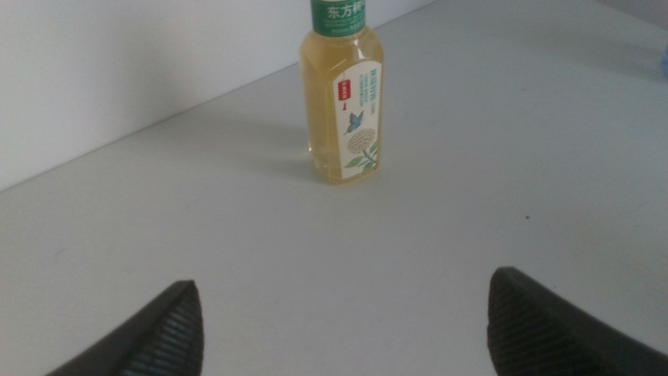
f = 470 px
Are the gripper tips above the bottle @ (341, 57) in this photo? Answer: Nope.
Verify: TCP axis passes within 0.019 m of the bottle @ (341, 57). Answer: nope
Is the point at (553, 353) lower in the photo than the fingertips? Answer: Yep.
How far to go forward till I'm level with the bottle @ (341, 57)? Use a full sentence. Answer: The fingertips would draw level with the bottle @ (341, 57) after a forward move of 0.265 m.
